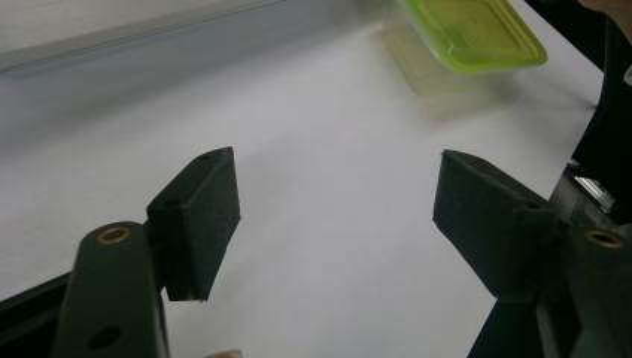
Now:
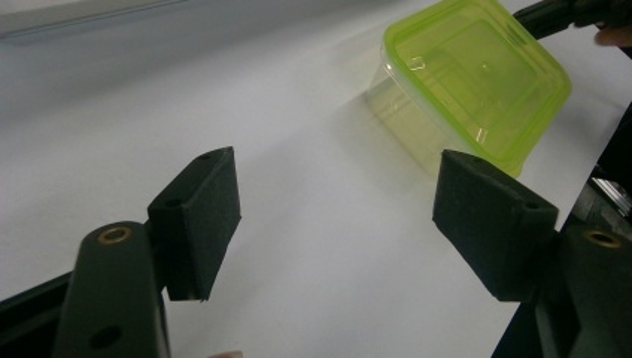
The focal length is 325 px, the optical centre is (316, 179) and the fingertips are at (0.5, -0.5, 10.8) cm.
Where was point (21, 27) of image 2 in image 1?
[23, 61]
